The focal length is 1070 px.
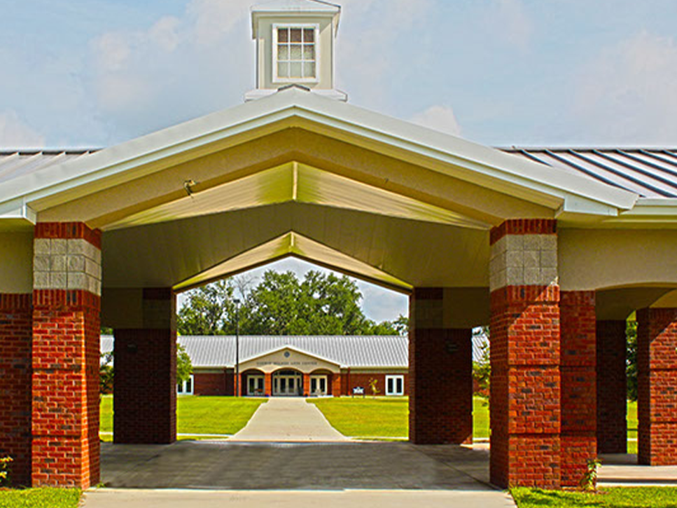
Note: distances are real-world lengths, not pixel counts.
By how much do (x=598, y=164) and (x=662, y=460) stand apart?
18.6 feet

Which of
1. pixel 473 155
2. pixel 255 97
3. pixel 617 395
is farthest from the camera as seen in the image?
pixel 617 395

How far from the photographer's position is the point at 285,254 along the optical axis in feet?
85.9

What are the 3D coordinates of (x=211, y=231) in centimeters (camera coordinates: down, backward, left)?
(-41, -1953, 232)

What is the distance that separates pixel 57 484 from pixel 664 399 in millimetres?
11223

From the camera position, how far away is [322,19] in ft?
61.3

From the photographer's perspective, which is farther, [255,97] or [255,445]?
[255,445]

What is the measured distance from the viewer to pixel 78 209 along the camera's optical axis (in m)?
14.2

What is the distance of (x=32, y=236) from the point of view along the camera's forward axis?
14780 millimetres

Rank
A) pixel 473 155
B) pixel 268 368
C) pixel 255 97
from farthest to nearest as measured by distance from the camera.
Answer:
pixel 268 368 > pixel 255 97 > pixel 473 155

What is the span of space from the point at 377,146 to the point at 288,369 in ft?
202

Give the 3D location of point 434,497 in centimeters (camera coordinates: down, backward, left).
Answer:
(314, -1392, -124)

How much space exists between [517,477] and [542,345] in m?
1.76

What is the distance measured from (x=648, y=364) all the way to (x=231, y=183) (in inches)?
356

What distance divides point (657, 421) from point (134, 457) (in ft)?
31.6

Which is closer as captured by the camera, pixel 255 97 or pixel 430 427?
pixel 255 97

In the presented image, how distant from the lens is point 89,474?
14.4 meters

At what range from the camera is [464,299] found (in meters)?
23.9

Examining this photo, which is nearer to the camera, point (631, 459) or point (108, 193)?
point (108, 193)

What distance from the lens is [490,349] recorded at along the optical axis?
50.8 feet

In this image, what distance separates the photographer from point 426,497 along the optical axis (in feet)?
45.5

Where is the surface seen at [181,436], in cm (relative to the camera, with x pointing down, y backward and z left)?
(511, -2997, 440)

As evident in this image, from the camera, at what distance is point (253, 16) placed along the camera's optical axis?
60.9 ft
